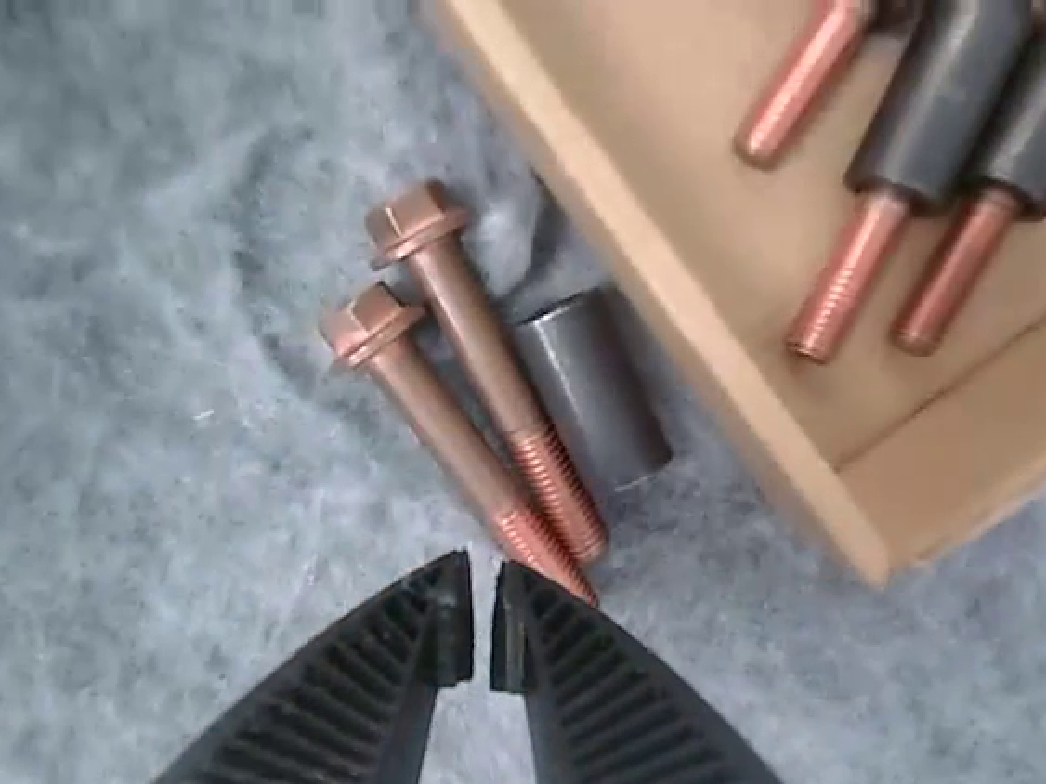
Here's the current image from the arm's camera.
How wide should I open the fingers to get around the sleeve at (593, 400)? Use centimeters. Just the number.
1.8
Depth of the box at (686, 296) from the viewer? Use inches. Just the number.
4.7
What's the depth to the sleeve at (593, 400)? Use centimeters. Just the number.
15.2
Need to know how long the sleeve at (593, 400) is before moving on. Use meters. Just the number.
0.036
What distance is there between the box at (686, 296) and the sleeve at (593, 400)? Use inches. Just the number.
1.4
